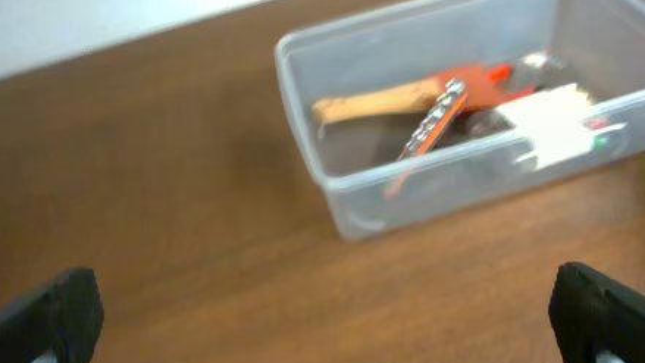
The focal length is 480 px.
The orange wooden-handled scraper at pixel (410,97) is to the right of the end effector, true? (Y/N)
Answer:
Y
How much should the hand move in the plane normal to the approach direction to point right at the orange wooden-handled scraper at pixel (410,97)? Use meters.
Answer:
To line the gripper up with the orange wooden-handled scraper at pixel (410,97) in its own frame, it should move 0.081 meters to the right and 0.114 meters down.
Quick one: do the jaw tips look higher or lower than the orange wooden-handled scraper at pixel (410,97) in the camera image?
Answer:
In the camera image, the jaw tips appear lower than the orange wooden-handled scraper at pixel (410,97).
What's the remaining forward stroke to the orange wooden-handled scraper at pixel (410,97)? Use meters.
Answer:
Measured along the approach axis, the fingertips are short of the orange wooden-handled scraper at pixel (410,97) by 0.362 meters.
